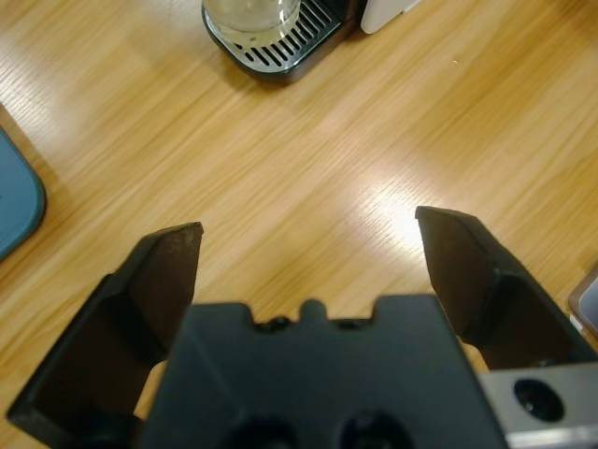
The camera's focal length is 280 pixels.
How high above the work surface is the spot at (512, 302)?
14.7 centimetres.
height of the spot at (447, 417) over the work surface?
18.0 centimetres.
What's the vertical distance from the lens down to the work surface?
21.8 centimetres.
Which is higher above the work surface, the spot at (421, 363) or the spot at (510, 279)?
The spot at (421, 363).
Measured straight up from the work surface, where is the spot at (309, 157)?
0.0 centimetres.
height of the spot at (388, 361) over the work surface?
17.3 centimetres.
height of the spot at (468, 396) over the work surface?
17.8 centimetres.
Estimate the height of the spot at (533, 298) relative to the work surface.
15.3 centimetres.
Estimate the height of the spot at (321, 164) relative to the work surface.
0.0 centimetres.
